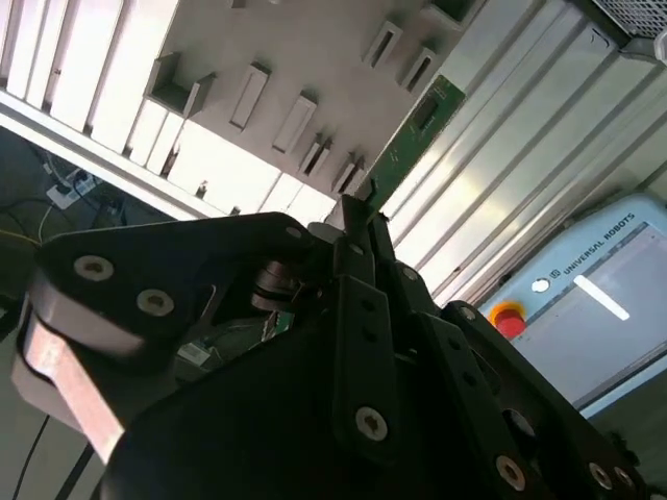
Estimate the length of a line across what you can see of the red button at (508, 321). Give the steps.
Physical span ≈ 3.0 cm
Edge pixels: (503, 310), (516, 336)
Apparent span = √((516 − 503)² + (336 − 310)²) = 29 px
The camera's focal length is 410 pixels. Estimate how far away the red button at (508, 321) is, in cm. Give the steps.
Distance from the camera = focal length × physical span / apparent span = 410 × 3.0 / 29 = 42.4 cm
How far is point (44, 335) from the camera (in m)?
0.072
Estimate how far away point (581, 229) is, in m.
0.389
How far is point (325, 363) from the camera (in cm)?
7.9
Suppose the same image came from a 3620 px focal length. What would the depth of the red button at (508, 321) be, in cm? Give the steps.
Distance from the camera = focal length × physical span / apparent span = 3620 × 3.0 / 29 = 374.5 cm
